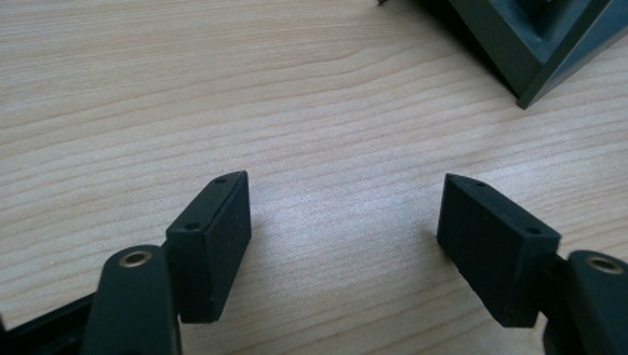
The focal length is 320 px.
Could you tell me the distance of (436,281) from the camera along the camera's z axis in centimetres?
10.4

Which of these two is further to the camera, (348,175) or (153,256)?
(348,175)

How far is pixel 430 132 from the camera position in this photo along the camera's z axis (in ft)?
0.437

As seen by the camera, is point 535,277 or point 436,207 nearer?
point 535,277

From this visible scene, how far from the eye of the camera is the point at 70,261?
4.22 inches

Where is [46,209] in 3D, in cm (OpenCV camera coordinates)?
(-9.7, 1.1, 11.6)

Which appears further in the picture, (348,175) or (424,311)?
(348,175)

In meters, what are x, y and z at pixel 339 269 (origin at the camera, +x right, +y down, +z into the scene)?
(0.009, 0.031, 0.106)

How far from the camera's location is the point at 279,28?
0.163m

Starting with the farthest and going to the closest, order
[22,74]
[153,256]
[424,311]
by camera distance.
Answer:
[22,74] > [424,311] > [153,256]

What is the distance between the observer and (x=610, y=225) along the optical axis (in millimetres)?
114

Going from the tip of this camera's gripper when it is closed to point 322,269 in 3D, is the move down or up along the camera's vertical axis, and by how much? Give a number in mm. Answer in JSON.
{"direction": "down", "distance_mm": 23}

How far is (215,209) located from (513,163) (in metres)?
0.115

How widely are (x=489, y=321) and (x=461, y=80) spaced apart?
103 mm

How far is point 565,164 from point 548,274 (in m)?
0.085

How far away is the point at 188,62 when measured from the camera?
0.151 m

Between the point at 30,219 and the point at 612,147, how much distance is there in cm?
22.5

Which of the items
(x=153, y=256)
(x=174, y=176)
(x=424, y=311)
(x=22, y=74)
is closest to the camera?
(x=153, y=256)

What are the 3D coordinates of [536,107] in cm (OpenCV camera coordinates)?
(9.8, -3.1, 14.0)

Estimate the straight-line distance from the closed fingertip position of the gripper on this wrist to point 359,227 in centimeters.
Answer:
1.2

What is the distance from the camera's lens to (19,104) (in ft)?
0.454

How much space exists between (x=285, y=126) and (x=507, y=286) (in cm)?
9.6

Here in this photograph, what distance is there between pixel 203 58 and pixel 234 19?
31 mm

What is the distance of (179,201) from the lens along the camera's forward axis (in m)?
0.118

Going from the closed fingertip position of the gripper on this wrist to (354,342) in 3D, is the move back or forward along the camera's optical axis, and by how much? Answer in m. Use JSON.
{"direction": "back", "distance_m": 0.017}

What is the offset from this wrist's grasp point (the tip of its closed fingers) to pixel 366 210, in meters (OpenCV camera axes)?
(0.009, 0.005, 0.003)

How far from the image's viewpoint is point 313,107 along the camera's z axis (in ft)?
0.456
